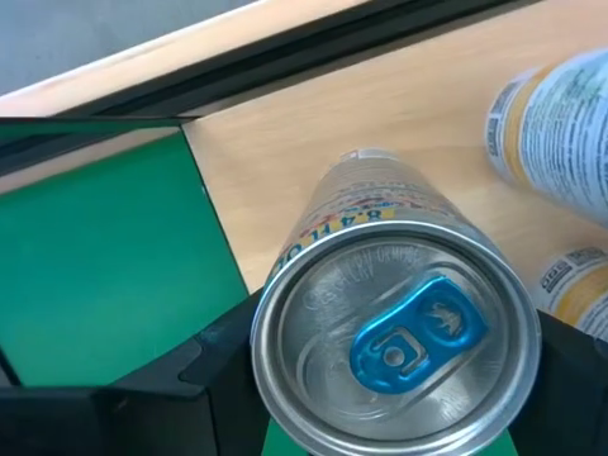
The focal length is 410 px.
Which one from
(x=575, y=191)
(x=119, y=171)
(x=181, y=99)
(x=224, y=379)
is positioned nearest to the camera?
(x=224, y=379)

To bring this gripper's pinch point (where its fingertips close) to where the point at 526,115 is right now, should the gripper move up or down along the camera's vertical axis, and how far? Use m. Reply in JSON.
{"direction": "up", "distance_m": 0.059}

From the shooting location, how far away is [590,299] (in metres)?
0.154

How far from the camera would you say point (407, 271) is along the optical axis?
7.4 cm

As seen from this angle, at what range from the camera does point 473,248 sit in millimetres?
69

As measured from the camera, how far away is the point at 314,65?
0.702 ft

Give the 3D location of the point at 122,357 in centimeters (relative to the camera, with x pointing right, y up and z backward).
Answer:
(-12.9, -9.3, -30.5)

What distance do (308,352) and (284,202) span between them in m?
0.139

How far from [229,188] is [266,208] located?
21mm

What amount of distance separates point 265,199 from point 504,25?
139 mm

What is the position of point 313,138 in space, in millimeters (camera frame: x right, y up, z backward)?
(5, 44, -201)

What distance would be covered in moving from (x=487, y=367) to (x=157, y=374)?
0.186 feet

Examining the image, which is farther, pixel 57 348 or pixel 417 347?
pixel 57 348

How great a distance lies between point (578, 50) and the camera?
0.175m

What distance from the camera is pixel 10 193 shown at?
0.931 ft

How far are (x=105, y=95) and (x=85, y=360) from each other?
18.9 centimetres

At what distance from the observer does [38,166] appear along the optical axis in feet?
0.896

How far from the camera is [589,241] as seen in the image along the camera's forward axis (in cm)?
19.4

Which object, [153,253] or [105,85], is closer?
[105,85]

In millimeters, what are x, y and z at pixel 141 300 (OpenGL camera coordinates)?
(-110, -50, -291)

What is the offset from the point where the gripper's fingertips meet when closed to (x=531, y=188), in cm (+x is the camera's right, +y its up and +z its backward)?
(6.6, 3.5, -4.1)

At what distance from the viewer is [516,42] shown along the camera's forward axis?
17.9 cm

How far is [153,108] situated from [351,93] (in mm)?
115

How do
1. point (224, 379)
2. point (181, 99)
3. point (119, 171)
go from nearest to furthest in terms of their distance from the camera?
point (224, 379)
point (181, 99)
point (119, 171)

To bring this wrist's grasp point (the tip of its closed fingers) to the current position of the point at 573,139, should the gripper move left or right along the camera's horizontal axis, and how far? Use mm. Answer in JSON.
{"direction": "right", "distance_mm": 50}

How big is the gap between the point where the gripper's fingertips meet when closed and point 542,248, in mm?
136

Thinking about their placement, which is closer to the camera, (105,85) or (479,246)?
(479,246)
